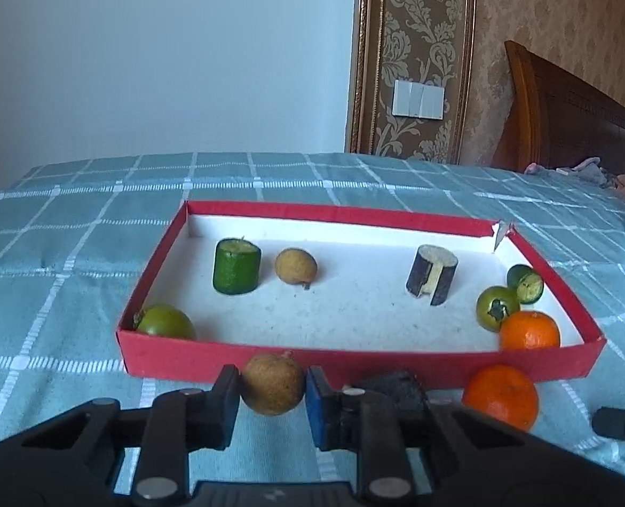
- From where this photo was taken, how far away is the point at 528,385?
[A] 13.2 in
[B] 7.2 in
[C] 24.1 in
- [B] 7.2 in
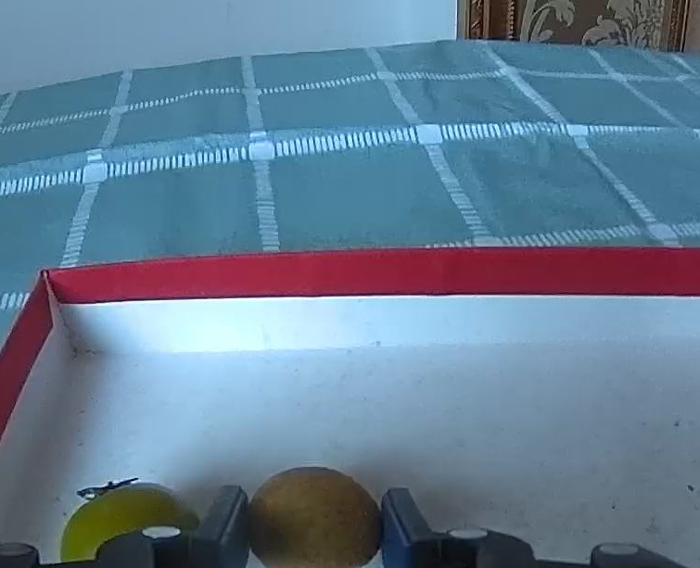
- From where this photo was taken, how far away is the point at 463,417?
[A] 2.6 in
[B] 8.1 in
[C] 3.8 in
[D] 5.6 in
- [B] 8.1 in
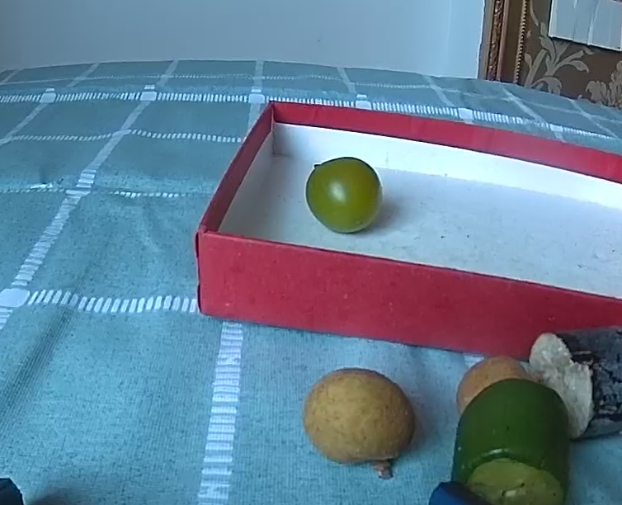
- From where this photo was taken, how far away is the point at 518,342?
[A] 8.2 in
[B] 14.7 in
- [A] 8.2 in
